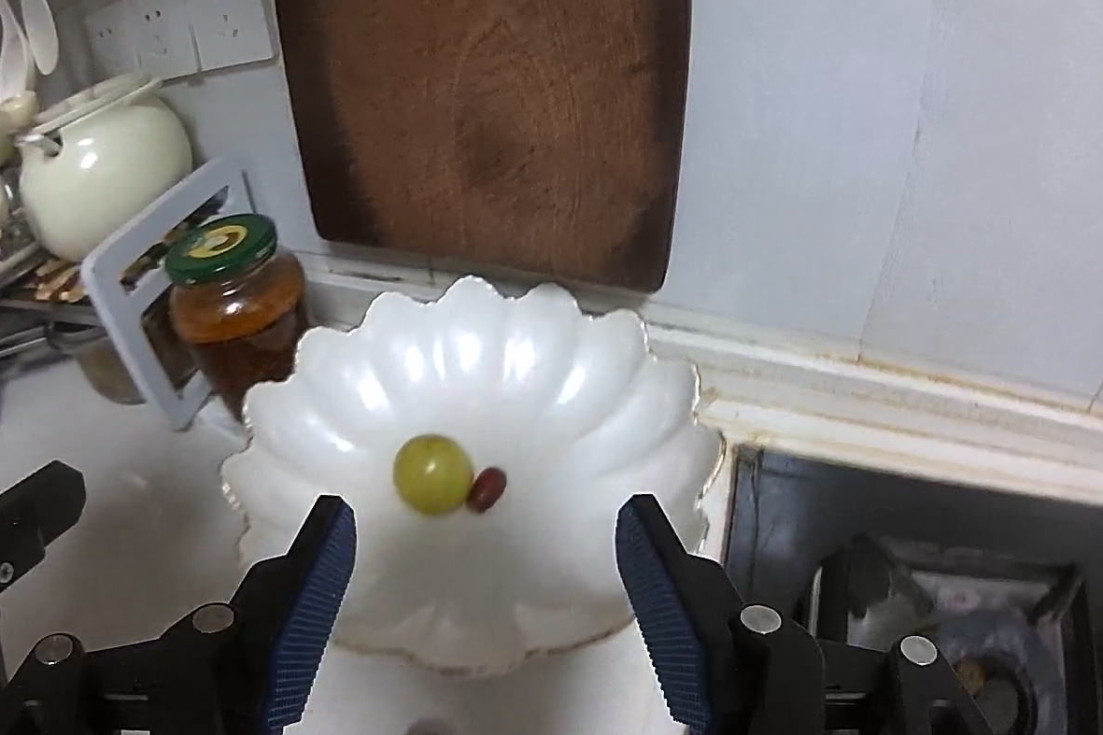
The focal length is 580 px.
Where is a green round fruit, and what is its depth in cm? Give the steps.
Position in the image: (431, 473)
Edges: (392, 475), (473, 475)
Apparent size = 473 - 392 = 81 px
True size ≈ 4.8 cm
Depth = focal length × true size / apparent size = 580 × 4.8 / 81 = 34.4 cm
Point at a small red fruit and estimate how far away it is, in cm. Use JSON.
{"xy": [487, 488], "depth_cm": 33.9}
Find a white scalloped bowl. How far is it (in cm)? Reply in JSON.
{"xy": [571, 362], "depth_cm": 40.9}
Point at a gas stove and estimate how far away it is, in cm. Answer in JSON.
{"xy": [944, 625], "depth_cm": 20.0}
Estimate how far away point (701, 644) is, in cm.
7.1
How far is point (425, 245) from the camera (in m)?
0.406
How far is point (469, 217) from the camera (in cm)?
37.7
